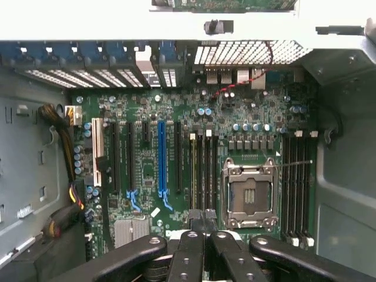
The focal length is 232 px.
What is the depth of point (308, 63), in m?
0.246
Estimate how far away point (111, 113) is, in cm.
30.3
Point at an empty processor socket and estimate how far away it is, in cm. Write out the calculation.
Pixel: (250, 197)
Edges: (249, 165), (249, 227)
Size in pixels = 227 - 165 = 62 px
Actual size ~ 8.5 cm
Distance = focal length * actual size / size in pixels = 232 * 8.5 / 62 = 31.8 cm
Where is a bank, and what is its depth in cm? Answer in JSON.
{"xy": [297, 182], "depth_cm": 31.3}
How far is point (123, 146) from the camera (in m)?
0.306
